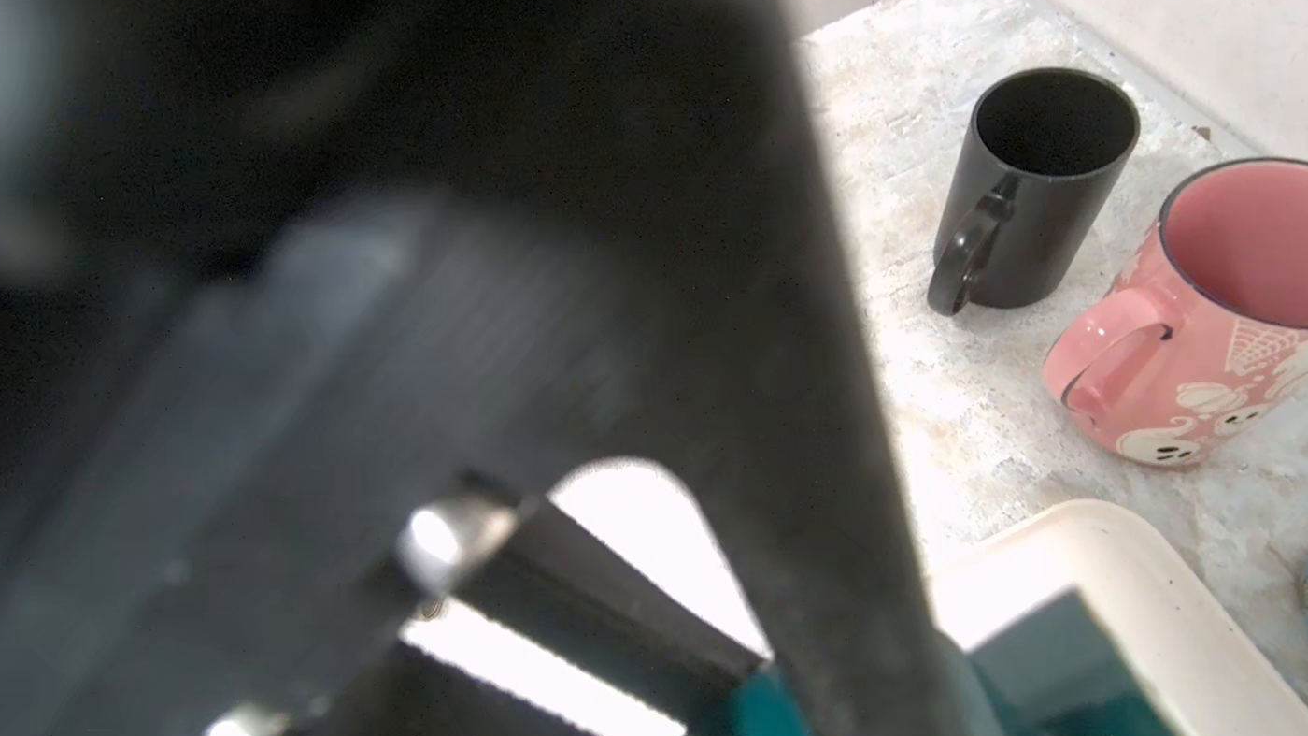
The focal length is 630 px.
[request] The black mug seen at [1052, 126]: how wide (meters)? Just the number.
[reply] 0.077
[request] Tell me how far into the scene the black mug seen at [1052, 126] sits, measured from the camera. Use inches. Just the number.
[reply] 14.2
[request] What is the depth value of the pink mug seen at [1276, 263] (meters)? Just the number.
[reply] 0.285
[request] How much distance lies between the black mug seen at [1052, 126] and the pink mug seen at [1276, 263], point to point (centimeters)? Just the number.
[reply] 13.2
